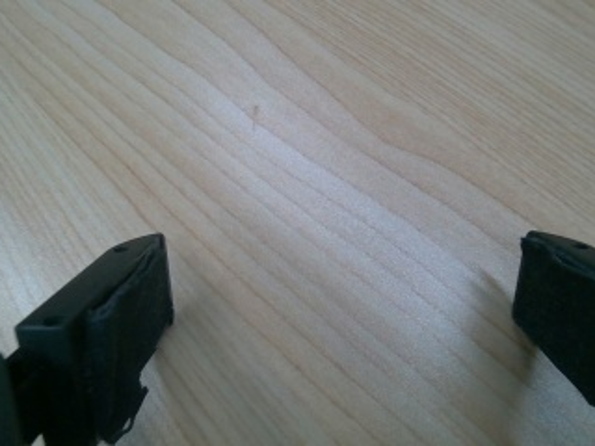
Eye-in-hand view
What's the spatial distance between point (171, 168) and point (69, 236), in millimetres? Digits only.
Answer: 34
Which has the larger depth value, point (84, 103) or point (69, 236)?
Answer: point (84, 103)
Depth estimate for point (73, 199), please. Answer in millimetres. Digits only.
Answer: 117
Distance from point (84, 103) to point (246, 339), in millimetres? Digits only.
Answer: 95
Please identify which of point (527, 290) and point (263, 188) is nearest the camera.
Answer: point (527, 290)
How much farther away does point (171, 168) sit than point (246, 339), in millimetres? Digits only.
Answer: 22
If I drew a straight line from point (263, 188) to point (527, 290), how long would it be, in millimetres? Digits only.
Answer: 72
